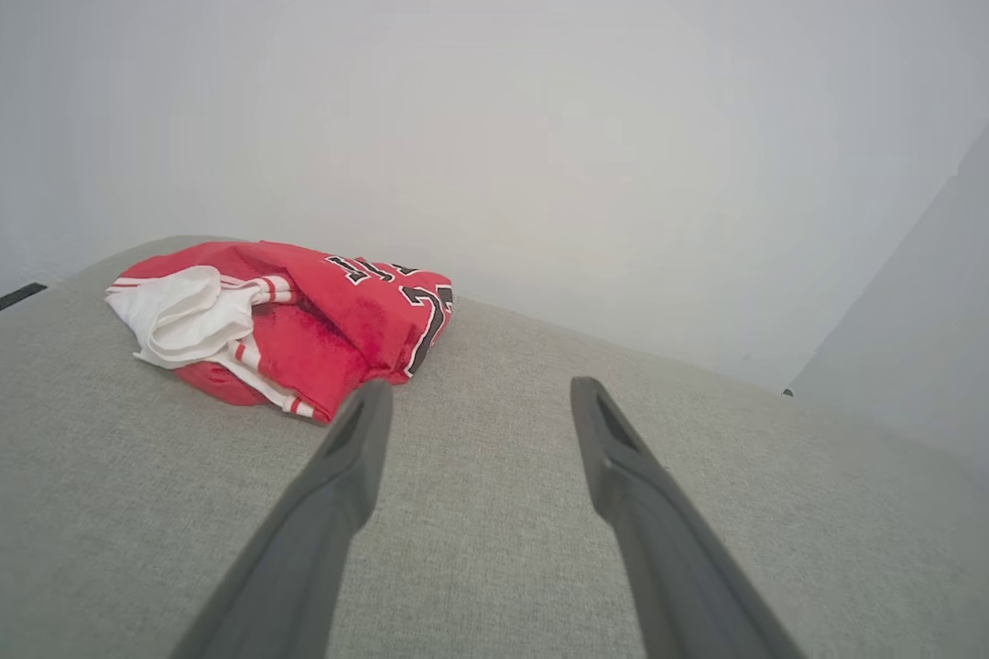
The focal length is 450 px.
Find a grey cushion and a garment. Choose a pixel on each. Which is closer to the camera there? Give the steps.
Grey cushion: pixel (96, 481), depth: about 21.2 cm
Garment: pixel (279, 321), depth: about 29.0 cm
Depths: 21.2 < 29.0
Answer: grey cushion
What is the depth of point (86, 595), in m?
0.174
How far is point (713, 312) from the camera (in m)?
0.737
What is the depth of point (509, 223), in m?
0.689
